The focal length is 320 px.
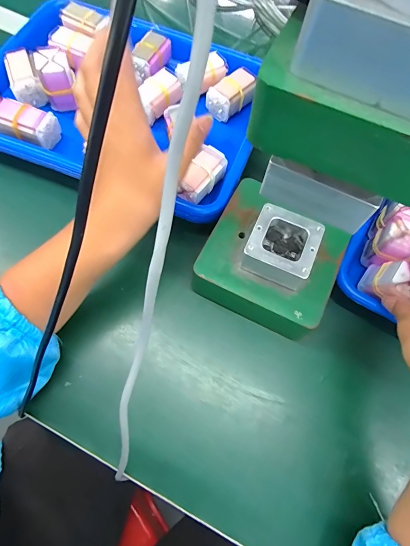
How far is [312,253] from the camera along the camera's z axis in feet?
0.924

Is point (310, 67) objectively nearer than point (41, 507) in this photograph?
Yes

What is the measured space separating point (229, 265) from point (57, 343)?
0.169 meters

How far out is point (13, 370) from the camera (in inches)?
9.89

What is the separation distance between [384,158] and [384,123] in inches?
0.64

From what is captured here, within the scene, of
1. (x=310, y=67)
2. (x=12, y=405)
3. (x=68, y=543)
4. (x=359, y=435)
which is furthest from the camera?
(x=68, y=543)

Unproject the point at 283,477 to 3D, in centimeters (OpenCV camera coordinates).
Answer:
(6.8, 17.8, 27.9)

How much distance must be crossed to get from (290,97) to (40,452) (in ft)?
1.402

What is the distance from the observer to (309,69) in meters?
0.125

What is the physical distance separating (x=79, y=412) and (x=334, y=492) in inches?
9.36

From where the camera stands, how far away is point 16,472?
354 mm

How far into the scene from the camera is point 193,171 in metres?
0.332

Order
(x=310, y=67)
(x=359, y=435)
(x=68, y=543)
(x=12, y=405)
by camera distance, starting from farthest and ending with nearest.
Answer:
(x=68, y=543), (x=359, y=435), (x=12, y=405), (x=310, y=67)

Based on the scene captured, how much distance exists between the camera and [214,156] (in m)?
0.347

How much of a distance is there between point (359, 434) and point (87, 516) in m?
0.320

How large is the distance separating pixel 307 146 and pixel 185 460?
266 millimetres

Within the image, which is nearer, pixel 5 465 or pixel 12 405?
pixel 12 405

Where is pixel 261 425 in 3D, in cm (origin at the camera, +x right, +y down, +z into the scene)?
(5.1, 13.9, 29.2)

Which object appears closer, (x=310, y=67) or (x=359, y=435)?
(x=310, y=67)

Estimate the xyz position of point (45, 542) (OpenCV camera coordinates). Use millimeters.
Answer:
(-172, 290, 343)

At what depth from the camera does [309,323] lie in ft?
0.938

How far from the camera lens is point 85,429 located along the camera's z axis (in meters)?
0.284

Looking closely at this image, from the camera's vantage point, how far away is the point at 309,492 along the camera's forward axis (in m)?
0.278
